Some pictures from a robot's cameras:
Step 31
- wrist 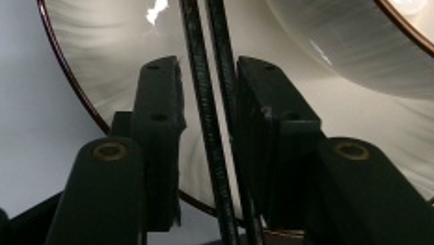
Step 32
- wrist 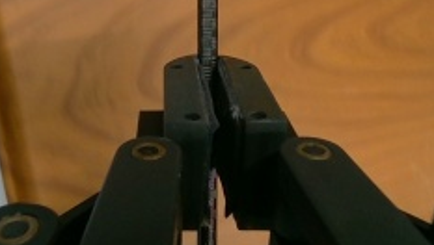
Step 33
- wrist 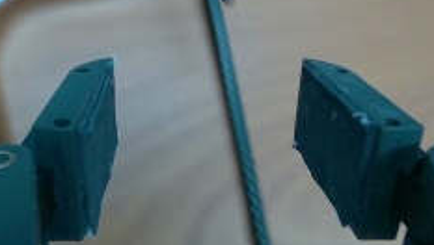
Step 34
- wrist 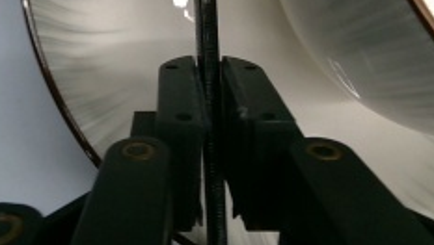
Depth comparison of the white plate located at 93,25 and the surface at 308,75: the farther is the surface at 308,75.
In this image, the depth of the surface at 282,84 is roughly 5.5 inches.
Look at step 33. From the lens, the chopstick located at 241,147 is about 6.6 inches away.
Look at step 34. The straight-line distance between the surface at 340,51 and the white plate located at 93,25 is 2.7 inches.
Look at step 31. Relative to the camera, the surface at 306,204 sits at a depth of 3.2 inches.
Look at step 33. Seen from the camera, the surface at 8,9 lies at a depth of 5.8 inches.
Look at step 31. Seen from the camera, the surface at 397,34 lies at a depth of 3.6 inches.
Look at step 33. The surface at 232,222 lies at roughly 6.2 inches from the camera.
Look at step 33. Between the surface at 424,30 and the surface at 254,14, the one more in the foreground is the surface at 254,14.
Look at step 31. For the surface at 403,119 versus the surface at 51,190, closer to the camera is the surface at 51,190.
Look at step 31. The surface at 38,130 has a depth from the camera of 5.1 inches.
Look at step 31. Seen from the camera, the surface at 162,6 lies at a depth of 5.6 inches.
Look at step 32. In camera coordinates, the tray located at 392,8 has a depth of 8.3 inches.
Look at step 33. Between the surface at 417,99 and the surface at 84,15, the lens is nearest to the surface at 84,15.
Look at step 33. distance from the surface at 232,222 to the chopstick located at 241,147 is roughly 1.2 inches
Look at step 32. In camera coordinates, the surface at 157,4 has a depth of 6.2 inches.
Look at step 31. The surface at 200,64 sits 3.9 inches from the camera.
